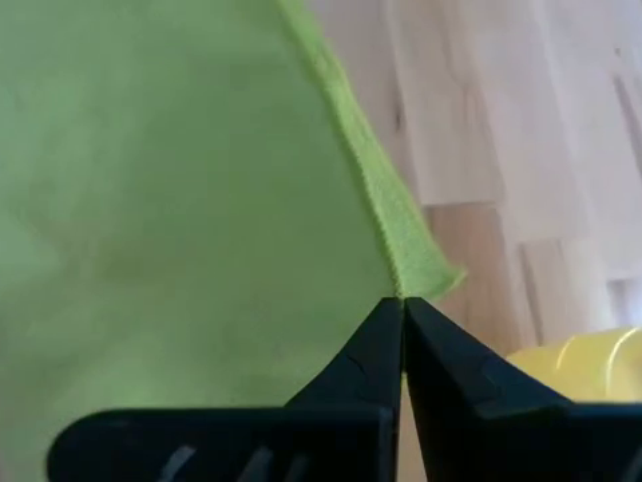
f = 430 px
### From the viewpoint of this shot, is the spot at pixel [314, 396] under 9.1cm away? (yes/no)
yes

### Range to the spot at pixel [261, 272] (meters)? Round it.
about 0.17m

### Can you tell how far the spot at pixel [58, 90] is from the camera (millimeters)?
about 169mm

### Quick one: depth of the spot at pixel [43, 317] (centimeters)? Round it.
about 15cm

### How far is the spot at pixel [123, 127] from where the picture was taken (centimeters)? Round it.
about 17cm

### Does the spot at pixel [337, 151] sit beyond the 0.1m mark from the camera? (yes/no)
yes

